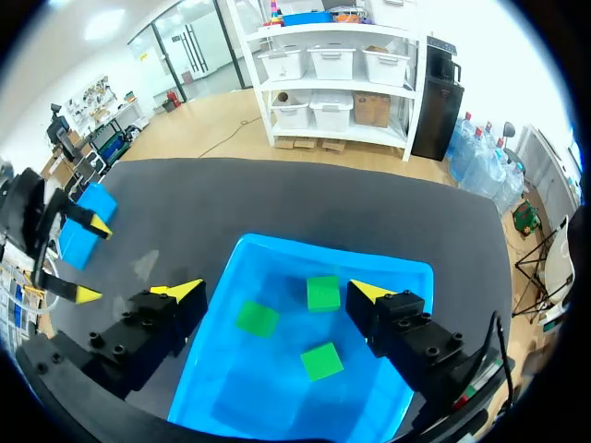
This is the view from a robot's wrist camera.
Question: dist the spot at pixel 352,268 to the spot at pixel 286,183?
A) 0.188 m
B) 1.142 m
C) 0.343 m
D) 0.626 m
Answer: A

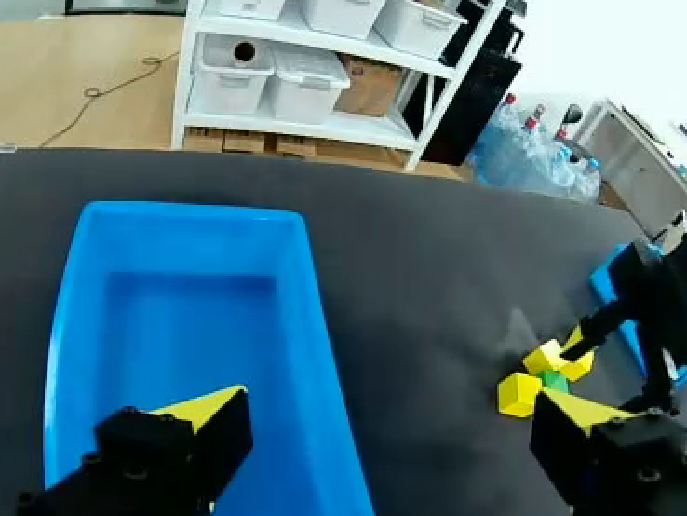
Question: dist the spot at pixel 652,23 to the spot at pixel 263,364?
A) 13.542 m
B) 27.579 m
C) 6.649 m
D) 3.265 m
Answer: D

